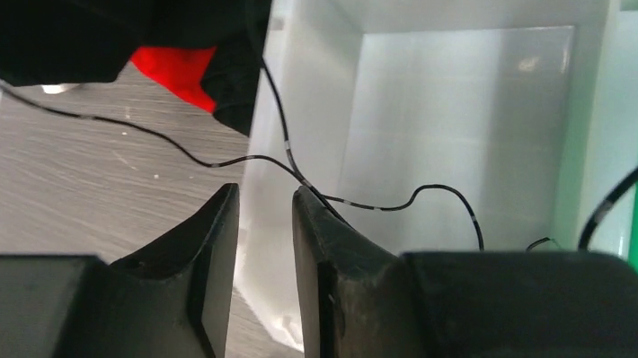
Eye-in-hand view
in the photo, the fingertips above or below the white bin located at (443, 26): Below
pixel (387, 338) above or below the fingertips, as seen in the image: Below
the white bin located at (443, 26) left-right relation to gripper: Right
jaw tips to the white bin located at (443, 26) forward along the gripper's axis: 9 cm
